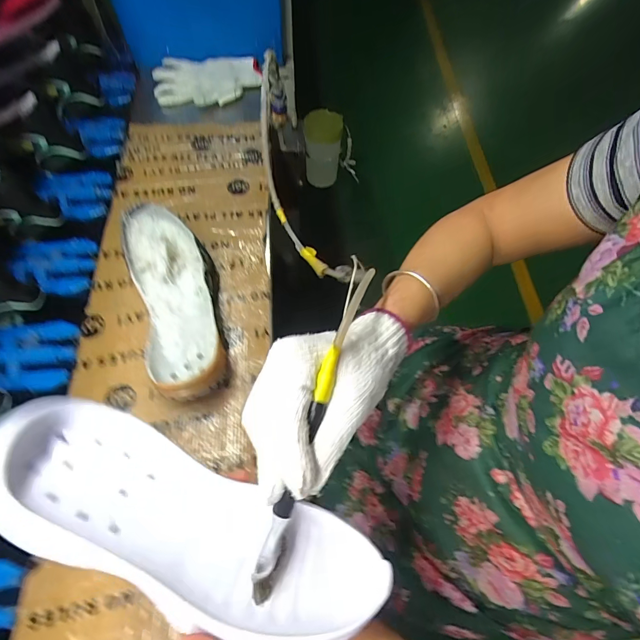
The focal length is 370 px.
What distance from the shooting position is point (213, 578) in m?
0.232

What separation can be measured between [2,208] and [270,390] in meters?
0.505

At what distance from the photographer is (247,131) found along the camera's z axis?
634 mm

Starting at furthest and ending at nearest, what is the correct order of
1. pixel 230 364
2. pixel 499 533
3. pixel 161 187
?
pixel 161 187 > pixel 230 364 > pixel 499 533

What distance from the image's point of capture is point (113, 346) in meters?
0.456

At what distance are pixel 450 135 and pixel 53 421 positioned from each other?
251.3 centimetres

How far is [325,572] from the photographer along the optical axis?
0.261 metres

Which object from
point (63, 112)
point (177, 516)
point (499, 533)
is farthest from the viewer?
point (63, 112)

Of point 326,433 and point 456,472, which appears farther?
point 456,472

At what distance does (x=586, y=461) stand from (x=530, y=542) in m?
0.161

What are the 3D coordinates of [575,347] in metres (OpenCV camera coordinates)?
(0.154, 0.017, 0.227)

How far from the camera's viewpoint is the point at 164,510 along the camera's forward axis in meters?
0.244

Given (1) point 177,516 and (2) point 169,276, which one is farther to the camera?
(2) point 169,276

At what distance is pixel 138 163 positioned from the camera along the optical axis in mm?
605

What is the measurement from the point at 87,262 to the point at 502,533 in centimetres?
62.2

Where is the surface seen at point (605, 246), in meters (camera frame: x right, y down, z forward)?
(0.180, -0.046, 0.238)

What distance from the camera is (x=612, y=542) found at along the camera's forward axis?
0.202 meters

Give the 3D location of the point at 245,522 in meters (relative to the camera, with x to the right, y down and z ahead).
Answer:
(-0.052, 0.142, 0.259)

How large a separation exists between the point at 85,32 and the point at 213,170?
0.406 metres

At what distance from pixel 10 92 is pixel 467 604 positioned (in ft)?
3.269

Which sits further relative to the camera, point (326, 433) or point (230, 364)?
point (230, 364)

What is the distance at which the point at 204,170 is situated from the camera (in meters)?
0.604

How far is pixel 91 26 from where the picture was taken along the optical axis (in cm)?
69.4
